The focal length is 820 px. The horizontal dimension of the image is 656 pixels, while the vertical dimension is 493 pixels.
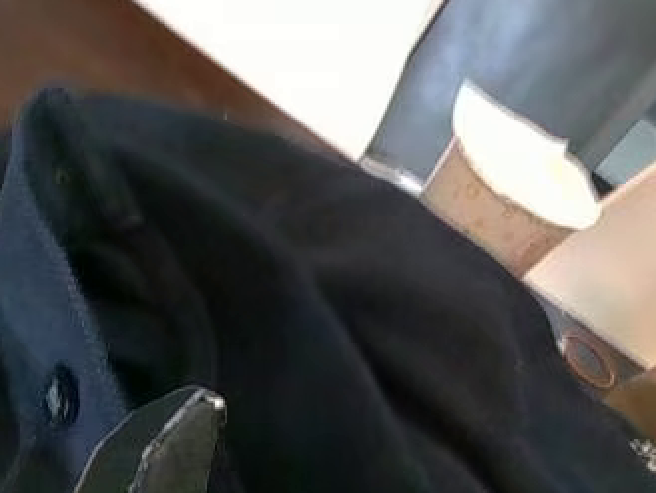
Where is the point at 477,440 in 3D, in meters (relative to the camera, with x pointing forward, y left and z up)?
(0.154, -0.029, -0.037)

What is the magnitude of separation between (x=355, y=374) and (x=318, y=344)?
0.012 meters

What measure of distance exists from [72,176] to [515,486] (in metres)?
0.104

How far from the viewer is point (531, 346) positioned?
0.198m

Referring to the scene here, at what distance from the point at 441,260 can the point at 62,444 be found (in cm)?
10.4

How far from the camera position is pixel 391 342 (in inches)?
6.61

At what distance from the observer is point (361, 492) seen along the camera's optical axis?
0.125 meters

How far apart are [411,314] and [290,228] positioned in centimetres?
3.8

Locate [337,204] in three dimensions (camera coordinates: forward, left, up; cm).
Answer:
(20.8, -0.3, 1.0)

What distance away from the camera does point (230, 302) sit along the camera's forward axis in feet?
0.542

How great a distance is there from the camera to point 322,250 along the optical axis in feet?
0.615

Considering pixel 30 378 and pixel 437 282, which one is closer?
pixel 30 378

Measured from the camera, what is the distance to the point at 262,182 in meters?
0.208

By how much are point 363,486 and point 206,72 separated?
0.473 meters

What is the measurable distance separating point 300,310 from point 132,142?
0.054 meters

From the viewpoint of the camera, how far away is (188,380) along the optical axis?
0.476 ft

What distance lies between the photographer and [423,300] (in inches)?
7.04

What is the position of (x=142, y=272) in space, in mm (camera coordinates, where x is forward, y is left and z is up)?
(168, 37, -5)

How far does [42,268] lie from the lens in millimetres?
138
